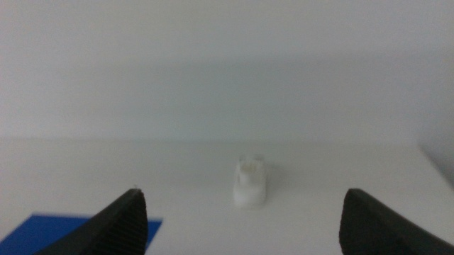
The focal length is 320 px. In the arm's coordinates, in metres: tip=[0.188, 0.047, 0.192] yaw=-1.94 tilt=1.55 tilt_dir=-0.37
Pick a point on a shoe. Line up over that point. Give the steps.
Shoe: at (251, 183)
Spot straight below the gripper: below the picture
Error right in the picture ≈ 0.023 m
Error up in the picture ≈ 0.317 m
Picture right, in the arm's axes = (cos(yaw), sin(yaw)) = (cos(-1.94), sin(-1.94)) = (-0.361, -0.933)
Picture up, in the arm's axes = (-sin(yaw), cos(yaw)) = (0.933, -0.361)
Move = error right × picture right + error up × picture up = 0.023 × (-0.361, -0.933) + 0.317 × (0.933, -0.361) = (0.287, -0.136) m
Goal = tip + move = (0.188, 0.047) + (0.287, -0.136) = (0.475, -0.089) m
Distance to move = √(0.287² + (-0.136)²) = 0.318 m
Already lined up (within 0.02 m)? 0.318 ≥ 0.02, so no
